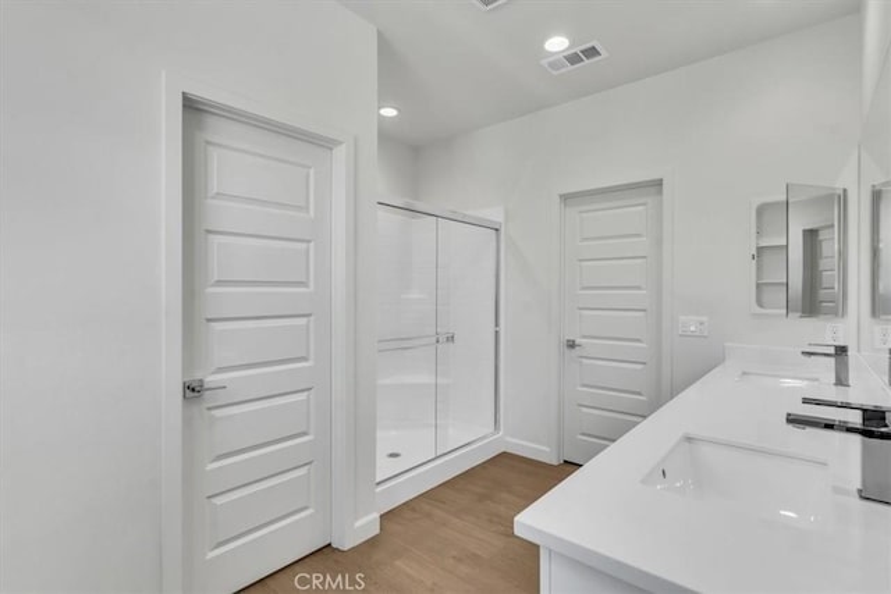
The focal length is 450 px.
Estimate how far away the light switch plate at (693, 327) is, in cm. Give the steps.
Edges: (678, 326), (708, 326)
Actual size ≈ 19.1 cm
Size in pixels = 708 - 678 = 30 px
Depth = focal length · actual size / size in pixels = 450 · 19.1 / 30 = 286.5 cm
